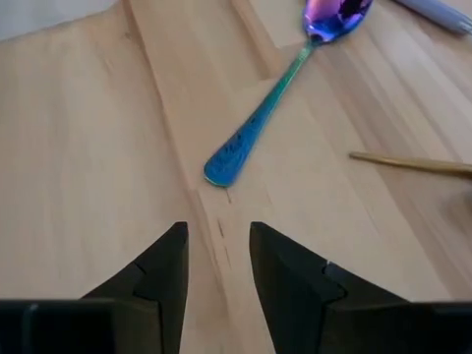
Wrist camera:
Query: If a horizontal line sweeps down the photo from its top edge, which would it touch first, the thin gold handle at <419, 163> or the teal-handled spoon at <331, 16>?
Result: the teal-handled spoon
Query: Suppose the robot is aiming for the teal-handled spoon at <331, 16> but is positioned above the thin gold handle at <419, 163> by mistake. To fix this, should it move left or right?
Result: left
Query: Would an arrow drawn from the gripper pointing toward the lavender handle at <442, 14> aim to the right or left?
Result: right
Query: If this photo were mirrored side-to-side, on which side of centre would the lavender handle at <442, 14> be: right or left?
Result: left
